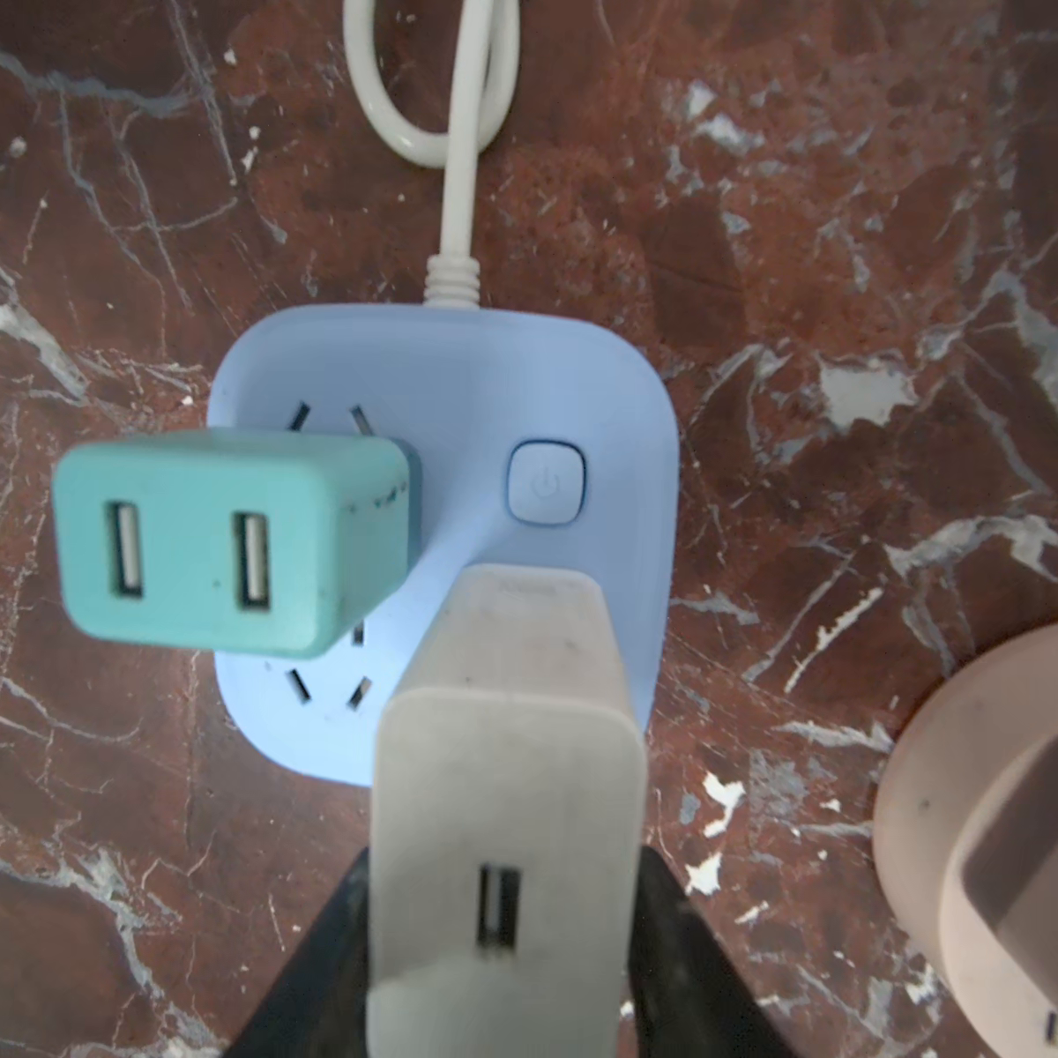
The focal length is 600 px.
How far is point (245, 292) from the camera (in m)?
0.147
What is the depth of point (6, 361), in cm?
15.7
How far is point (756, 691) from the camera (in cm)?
15.3
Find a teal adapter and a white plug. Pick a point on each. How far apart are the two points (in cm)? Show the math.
Teal adapter: pixel (236, 541), depth ≈ 7.9 cm
White plug: pixel (507, 809), depth ≈ 6.9 cm
Gap across the image ≈ 4.6 cm
Depth gap = 7.9 - 6.9 = 1.0 cm
Distance = √(gap across the image² + depth gap²) = √(4.6² + 1.0²) = 4.7 cm
